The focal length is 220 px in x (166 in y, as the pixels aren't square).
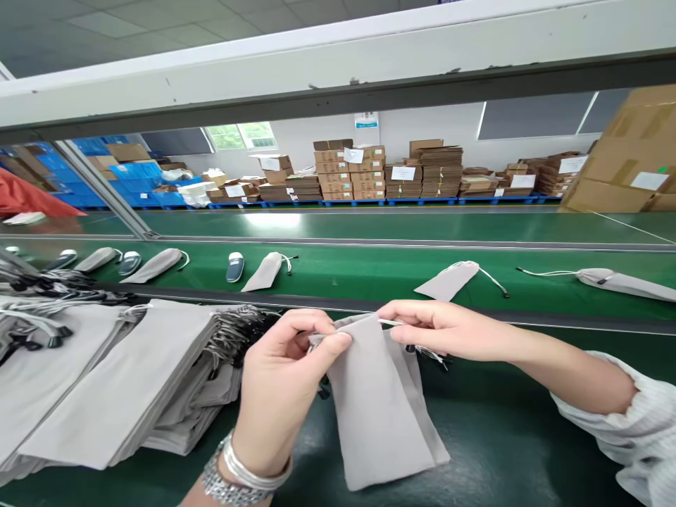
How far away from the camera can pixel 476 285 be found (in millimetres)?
477

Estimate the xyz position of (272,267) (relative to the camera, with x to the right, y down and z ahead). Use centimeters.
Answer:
(-17.7, 5.1, 63.5)

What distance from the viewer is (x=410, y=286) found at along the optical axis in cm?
52.3

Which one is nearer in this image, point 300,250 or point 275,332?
point 275,332

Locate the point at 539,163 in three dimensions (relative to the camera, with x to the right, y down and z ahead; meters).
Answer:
(3.156, -1.871, 3.148)

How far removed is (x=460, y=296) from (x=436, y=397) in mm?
254

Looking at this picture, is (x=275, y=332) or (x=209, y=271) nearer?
(x=275, y=332)

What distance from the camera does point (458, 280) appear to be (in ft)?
1.506

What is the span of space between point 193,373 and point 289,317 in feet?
0.724

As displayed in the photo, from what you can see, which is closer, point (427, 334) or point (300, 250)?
point (427, 334)

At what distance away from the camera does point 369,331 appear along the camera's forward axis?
0.669ft

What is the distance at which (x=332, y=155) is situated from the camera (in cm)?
305.5

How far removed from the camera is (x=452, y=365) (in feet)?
1.040

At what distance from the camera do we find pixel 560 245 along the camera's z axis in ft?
1.880

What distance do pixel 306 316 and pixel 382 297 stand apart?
317mm

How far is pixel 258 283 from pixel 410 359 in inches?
16.68

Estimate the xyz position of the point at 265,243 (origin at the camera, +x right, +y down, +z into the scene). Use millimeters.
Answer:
(-264, -48, 865)

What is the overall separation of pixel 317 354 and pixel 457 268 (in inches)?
16.36

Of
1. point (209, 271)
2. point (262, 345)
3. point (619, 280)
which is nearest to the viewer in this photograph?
point (262, 345)

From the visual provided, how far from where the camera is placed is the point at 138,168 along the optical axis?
435.9 cm

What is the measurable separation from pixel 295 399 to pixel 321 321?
0.071 metres

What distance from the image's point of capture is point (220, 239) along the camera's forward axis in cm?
99.8

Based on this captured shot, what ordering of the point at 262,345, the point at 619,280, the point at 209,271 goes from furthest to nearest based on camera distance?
the point at 209,271 > the point at 619,280 > the point at 262,345
